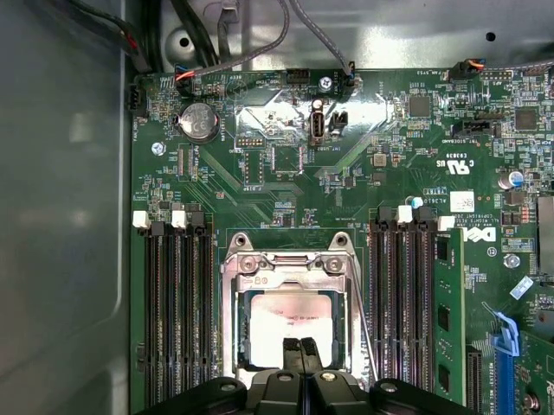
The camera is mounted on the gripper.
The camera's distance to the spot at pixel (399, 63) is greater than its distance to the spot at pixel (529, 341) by four centimetres.
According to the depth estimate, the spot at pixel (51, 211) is thirteen centimetres from the camera.
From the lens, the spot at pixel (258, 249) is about nineteen centimetres away.
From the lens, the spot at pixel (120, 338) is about nineteen centimetres away.
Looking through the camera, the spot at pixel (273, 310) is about eighteen centimetres away.
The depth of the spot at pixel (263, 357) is eighteen centimetres.
